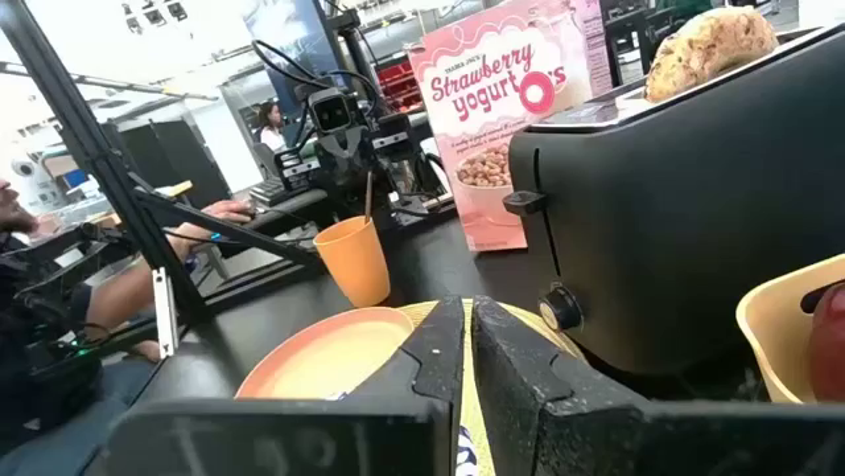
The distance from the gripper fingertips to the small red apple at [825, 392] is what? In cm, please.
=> 23.7 centimeters
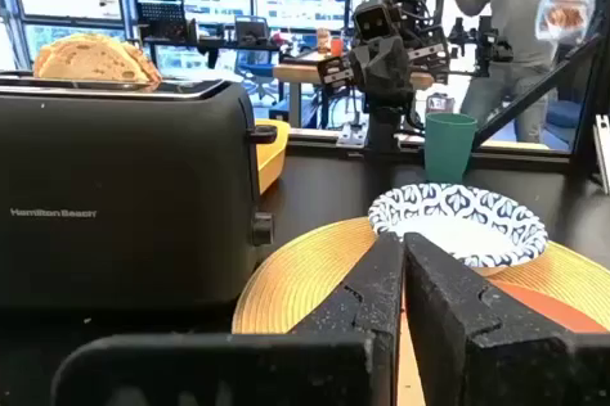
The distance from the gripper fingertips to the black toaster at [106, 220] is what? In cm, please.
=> 26.6 centimeters
